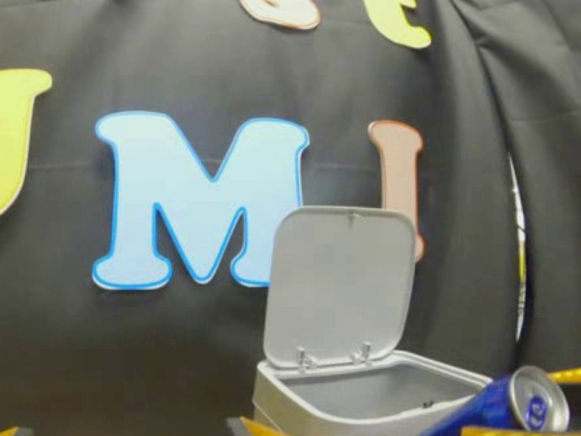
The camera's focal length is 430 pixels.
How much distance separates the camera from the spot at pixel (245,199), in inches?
31.6 in

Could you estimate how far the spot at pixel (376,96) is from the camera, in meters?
1.014 m

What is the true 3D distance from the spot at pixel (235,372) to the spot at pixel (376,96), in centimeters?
78.3 cm

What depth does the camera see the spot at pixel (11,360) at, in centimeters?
57.1 cm

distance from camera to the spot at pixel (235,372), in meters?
0.744 m

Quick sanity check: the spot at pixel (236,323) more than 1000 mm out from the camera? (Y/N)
N

